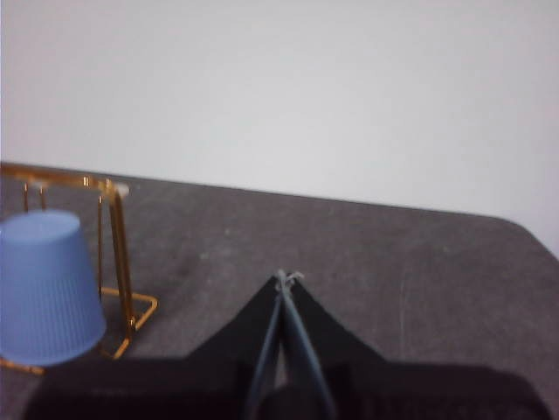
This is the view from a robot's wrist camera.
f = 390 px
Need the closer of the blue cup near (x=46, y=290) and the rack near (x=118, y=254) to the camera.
blue cup
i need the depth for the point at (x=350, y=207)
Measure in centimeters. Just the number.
76.3
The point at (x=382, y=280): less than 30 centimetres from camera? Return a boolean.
false
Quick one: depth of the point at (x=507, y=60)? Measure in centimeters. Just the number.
67.5
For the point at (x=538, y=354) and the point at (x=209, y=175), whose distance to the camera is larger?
point at (x=209, y=175)
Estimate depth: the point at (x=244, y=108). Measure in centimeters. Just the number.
73.8
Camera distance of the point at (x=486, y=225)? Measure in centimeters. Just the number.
74.8
